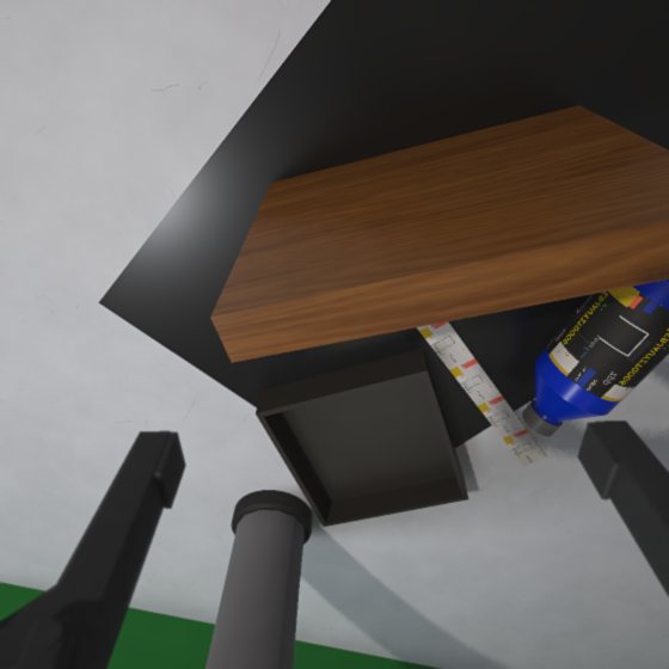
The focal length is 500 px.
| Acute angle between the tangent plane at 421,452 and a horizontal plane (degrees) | 0° |
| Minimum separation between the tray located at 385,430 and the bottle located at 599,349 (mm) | 65 millimeters |
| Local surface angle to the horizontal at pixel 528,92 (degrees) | 0° |
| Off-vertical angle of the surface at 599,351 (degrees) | 48° |
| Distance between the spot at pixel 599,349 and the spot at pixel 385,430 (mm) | 205 millimeters |
